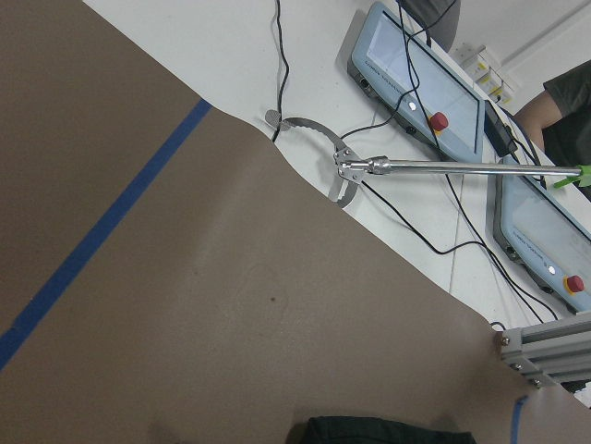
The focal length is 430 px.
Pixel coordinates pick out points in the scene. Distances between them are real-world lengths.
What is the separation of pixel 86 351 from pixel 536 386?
42.8 cm

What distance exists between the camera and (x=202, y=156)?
1.060ft

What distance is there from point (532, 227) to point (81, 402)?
779 mm

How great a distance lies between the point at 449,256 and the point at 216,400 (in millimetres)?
477

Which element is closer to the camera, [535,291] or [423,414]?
[423,414]

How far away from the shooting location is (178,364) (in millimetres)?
255

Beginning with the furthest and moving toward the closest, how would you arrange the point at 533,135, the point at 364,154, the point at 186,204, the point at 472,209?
the point at 533,135
the point at 472,209
the point at 364,154
the point at 186,204

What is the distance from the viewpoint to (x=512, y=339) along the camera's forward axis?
42.7cm

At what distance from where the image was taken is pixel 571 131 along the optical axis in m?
1.22

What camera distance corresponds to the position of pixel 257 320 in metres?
0.30

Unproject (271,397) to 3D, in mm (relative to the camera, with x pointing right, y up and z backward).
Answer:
(-16, -113, -281)

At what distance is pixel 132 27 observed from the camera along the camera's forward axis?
47.1 cm

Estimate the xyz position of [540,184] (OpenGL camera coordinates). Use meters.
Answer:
(0.519, 0.085, -0.911)

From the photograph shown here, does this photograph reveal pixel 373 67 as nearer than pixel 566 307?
Yes

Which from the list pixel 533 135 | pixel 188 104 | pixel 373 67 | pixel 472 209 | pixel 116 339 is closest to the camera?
pixel 116 339

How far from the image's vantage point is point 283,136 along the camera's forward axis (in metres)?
0.54

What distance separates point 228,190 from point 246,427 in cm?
16.4

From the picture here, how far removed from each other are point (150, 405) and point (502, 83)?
234.1 centimetres

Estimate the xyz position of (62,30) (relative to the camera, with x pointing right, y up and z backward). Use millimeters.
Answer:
(-163, 135, -298)

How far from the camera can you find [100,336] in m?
0.24

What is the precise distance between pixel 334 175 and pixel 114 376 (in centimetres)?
39.2

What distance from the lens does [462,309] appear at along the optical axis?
1.405ft

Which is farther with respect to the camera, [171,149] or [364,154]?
[364,154]
